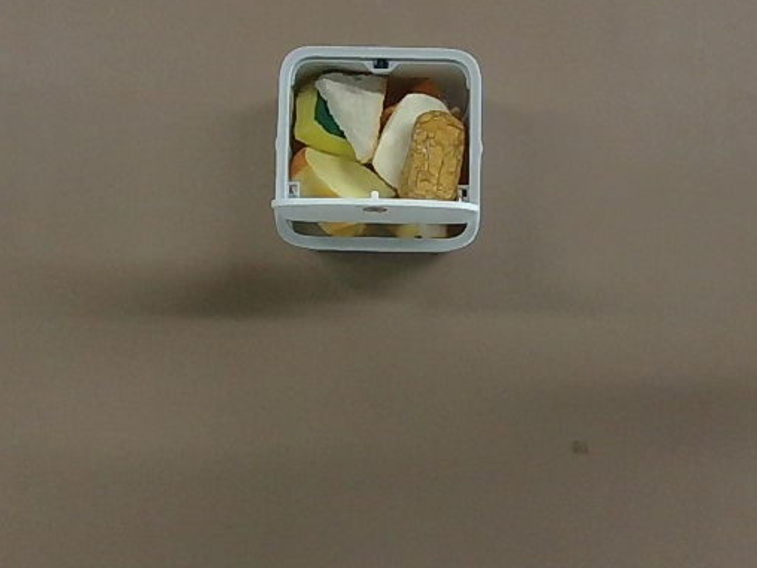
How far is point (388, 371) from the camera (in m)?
0.858
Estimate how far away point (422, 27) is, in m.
0.897
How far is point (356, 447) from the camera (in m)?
0.852
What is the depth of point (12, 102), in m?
0.885
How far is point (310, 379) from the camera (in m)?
0.853
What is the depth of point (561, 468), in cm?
84.9
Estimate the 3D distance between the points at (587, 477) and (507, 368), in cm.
11.1
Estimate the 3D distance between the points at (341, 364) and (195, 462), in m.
0.145
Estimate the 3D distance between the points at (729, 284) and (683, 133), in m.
0.135
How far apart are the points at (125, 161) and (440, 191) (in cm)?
29.5
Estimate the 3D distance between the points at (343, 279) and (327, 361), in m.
0.070
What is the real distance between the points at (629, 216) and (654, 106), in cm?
10.0
